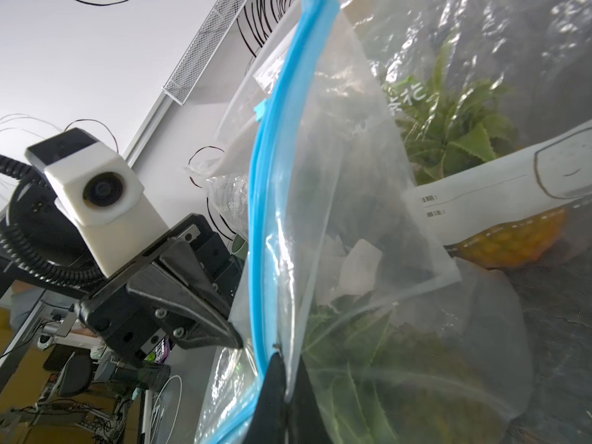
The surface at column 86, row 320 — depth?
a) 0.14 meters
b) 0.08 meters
a
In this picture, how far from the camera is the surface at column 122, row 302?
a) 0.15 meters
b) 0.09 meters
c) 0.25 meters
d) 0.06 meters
a
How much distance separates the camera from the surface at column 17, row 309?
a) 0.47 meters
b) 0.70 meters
b
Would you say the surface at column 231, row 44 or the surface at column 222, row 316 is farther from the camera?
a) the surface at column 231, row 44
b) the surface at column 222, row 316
a
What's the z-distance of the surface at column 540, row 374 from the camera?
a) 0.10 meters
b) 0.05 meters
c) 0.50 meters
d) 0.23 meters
d
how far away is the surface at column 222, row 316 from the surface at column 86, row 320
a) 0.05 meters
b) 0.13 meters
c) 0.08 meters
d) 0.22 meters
c
